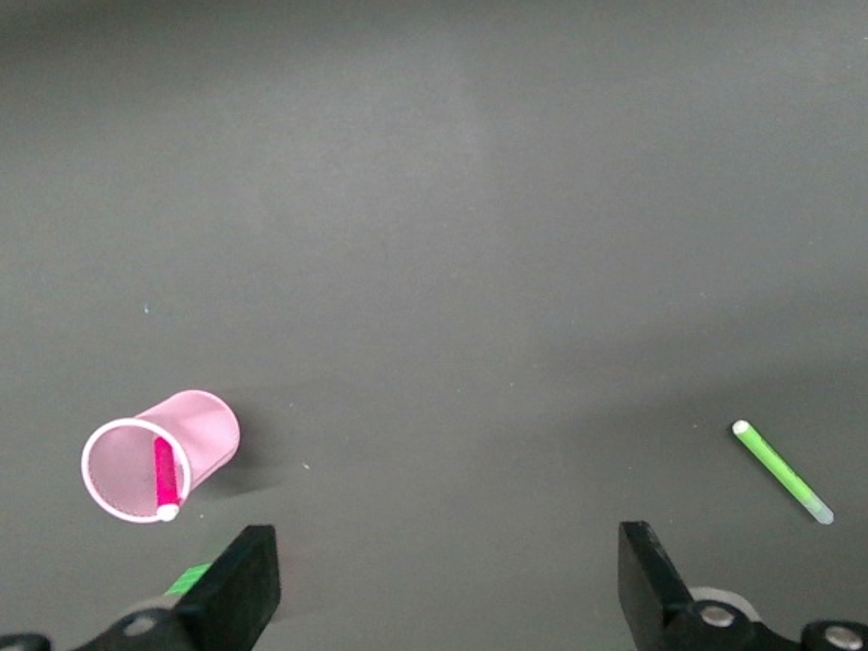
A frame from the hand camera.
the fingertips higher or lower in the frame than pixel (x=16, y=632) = higher
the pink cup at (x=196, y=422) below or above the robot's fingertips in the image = above
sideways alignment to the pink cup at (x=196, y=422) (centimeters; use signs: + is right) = -24
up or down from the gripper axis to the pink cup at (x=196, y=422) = down
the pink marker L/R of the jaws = left
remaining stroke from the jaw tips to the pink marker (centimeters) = 30
